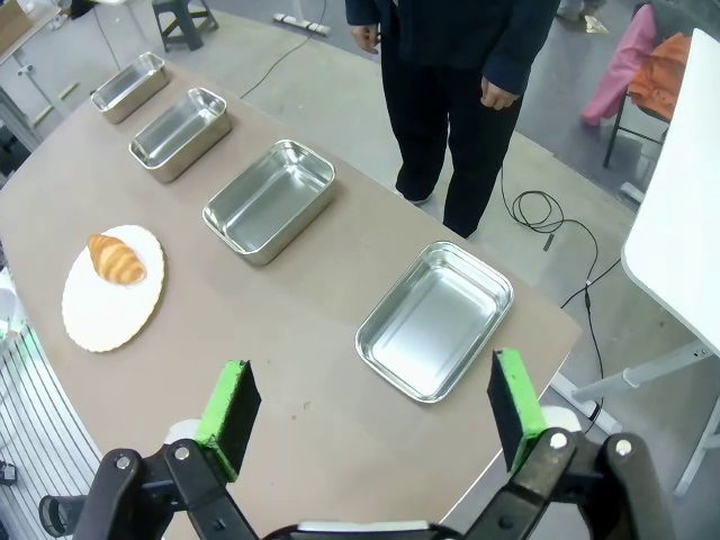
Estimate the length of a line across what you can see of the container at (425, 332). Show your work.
Physical size ≈ 18.4 cm
Opposite edges: (389, 380), (478, 261)
Size in pixels = √((478 − 389)² + (380 − 261)²) = 149 px
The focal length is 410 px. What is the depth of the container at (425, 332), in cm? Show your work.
Distance = focal length × physical size ÷ size in pixels = 410 × 18.4 ÷ 149 = 50.6 cm
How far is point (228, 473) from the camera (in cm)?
10.7
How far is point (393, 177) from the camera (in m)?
1.715
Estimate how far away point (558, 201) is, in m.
1.598
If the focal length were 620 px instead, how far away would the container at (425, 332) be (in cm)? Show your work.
Distance = focal length × physical size ÷ size in pixels = 620 × 18.4 ÷ 149 = 76.6 cm
